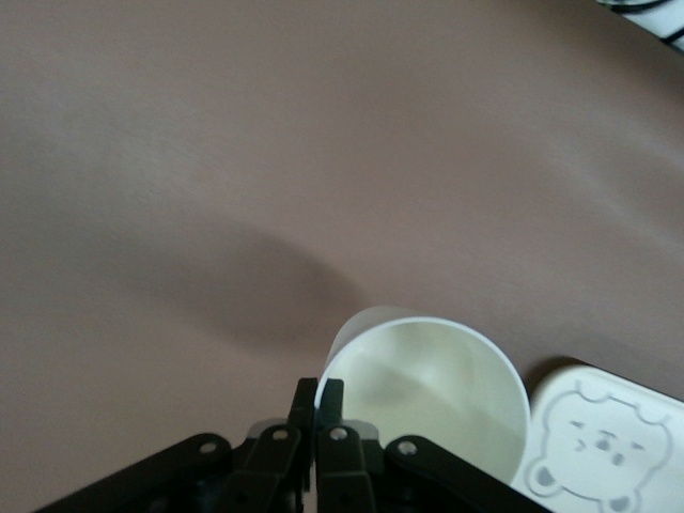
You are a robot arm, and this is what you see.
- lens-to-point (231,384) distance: 28 centimetres
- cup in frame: yes
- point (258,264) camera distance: 27 centimetres
